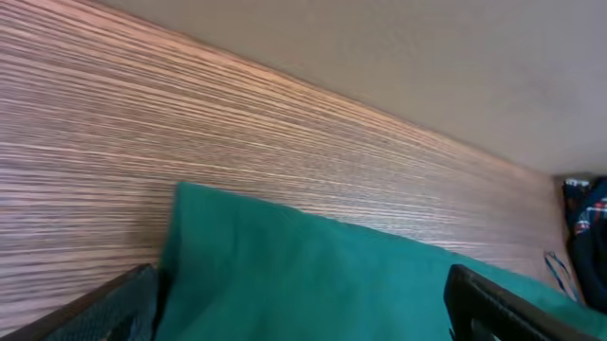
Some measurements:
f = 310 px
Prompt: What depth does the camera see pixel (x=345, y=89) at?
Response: Measured from the camera, pixel (x=345, y=89) is 20.4 centimeters away.

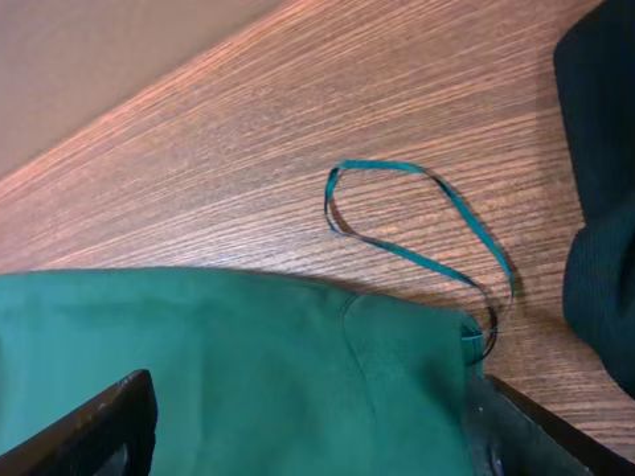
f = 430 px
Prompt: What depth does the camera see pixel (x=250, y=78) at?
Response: Measured from the camera, pixel (x=250, y=78) is 23.5 centimeters away.

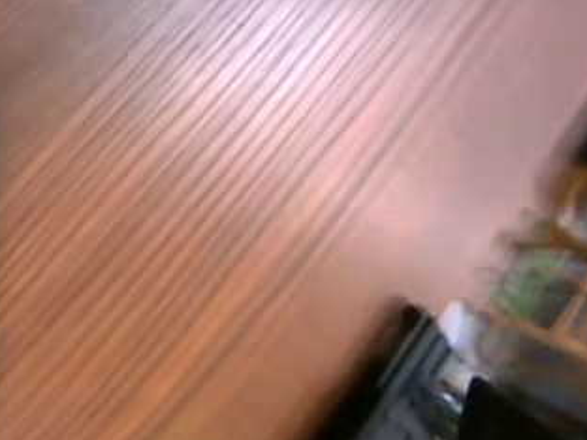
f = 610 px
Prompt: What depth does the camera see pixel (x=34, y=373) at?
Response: Measured from the camera, pixel (x=34, y=373) is 20.8 centimeters away.

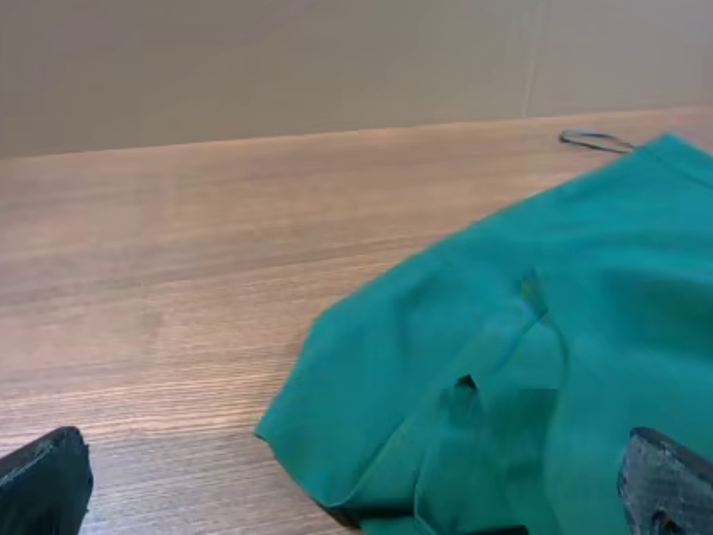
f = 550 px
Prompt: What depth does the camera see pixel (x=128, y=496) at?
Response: Measured from the camera, pixel (x=128, y=496) is 25.5 centimeters away.

